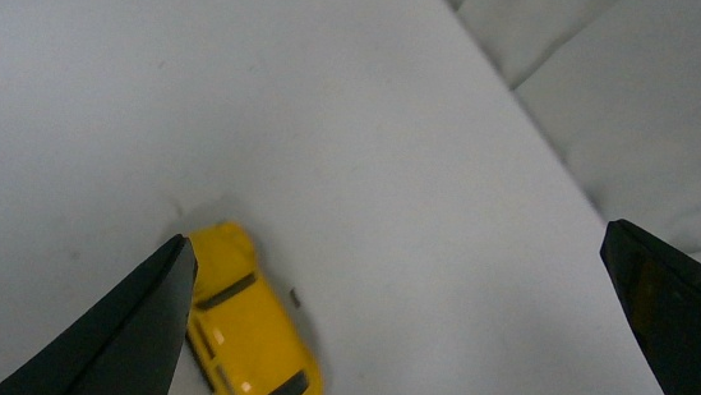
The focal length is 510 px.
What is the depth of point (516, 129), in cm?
38.7
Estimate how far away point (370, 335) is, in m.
0.279
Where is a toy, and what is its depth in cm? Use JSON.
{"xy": [247, 335], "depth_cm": 21.3}
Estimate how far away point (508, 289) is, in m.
0.318
